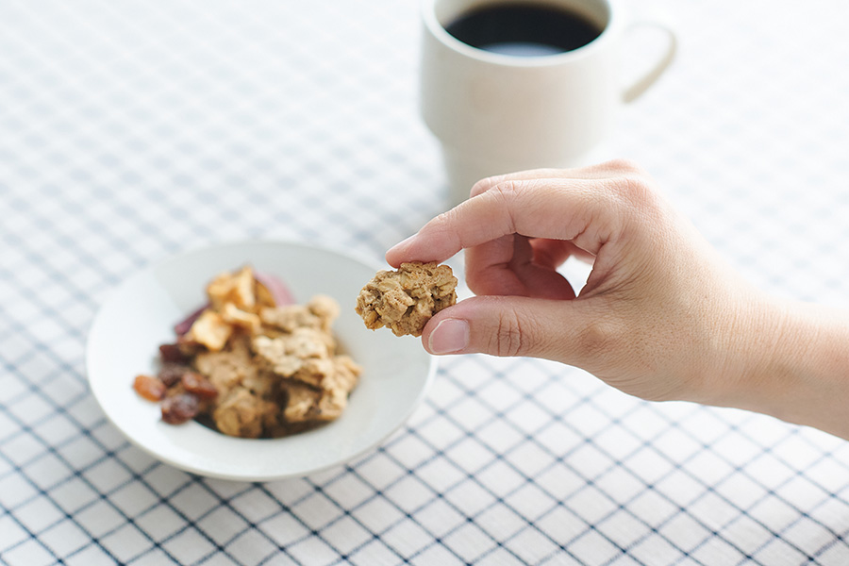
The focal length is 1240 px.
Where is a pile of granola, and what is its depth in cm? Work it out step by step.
Pixel: (253, 364)
Edges: (136, 377), (351, 358)
Span in pixels = √((351 − 136)² + (377 − 358)²) = 216 px
Real span ≈ 8.6 cm
Depth = focal length × real span / span in pixels = 1240 × 8.6 / 216 = 49.4 cm
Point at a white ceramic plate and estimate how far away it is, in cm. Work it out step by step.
Pixel: (244, 457)
Edges: (89, 346), (431, 380)
Span in pixels = √((431 − 89)² + (380 − 346)²) = 344 px
Real span ≈ 13.8 cm
Depth = focal length × real span / span in pixels = 1240 × 13.8 / 344 = 49.7 cm
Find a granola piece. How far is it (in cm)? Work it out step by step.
Pixel: (407, 297)
Edges: (357, 313), (456, 279)
Span in pixels = √((456 − 357)² + (313 − 279)²) = 105 px
Real span ≈ 3.8 cm
Depth = focal length × real span / span in pixels = 1240 × 3.8 / 105 = 44.9 cm
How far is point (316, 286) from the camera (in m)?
0.539
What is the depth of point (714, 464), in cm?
49.8
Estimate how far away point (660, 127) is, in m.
0.661
